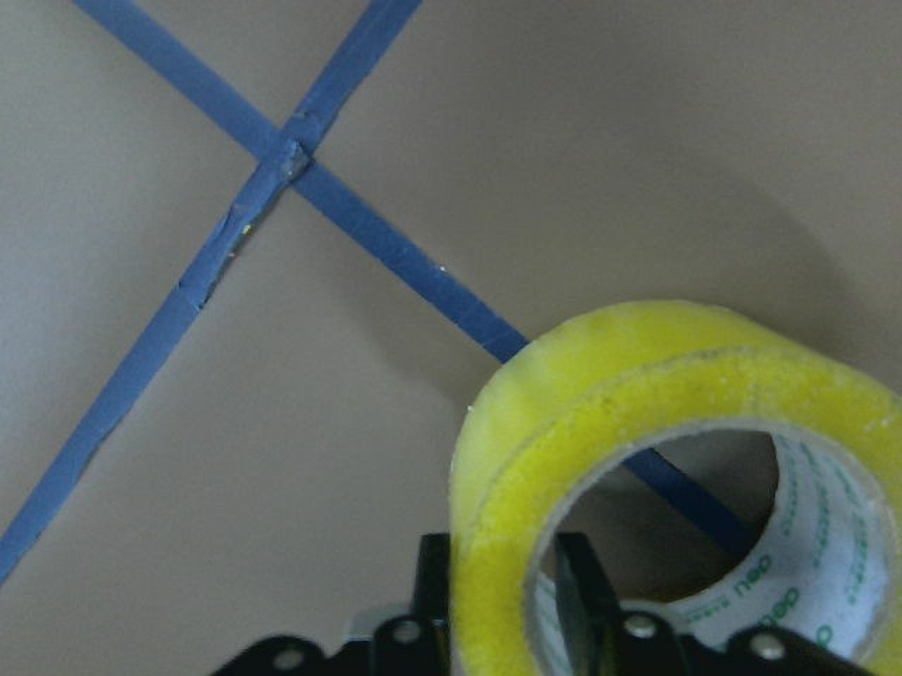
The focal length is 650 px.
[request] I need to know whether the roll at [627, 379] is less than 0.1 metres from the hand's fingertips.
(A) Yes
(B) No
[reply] (A) Yes
